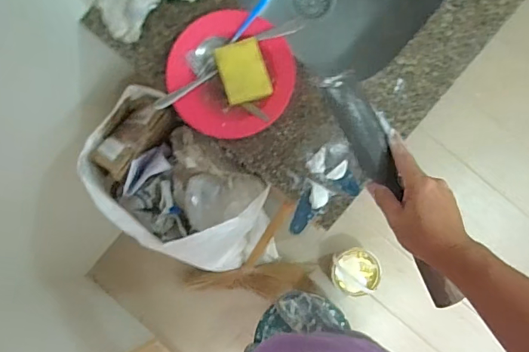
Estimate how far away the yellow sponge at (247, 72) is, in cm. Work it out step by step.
Endpoints: (233, 43), (253, 102)
Real size ≈ 10.8 cm
Apparent size = sqrt((253 - 233)^2 + (102 - 43)^2) = 62 px
Focal length ≈ 450 px
Depth = focal length * real size / apparent size = 450 * 10.8 / 62 = 78.4 cm
